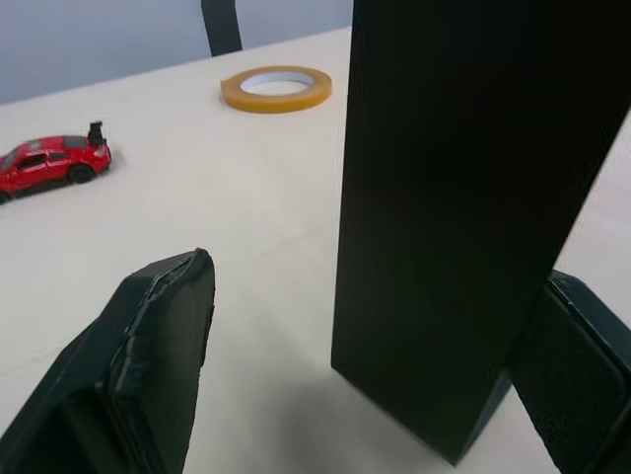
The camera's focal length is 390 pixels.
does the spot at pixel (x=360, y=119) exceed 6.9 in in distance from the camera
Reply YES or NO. NO
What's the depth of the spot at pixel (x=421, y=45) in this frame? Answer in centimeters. 7.2
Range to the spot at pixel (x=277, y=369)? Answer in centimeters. 15.8
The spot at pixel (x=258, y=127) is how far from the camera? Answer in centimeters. 35.3
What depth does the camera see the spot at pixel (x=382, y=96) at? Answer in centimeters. 8.1
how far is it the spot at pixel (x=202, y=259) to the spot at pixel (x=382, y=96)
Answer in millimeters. 54
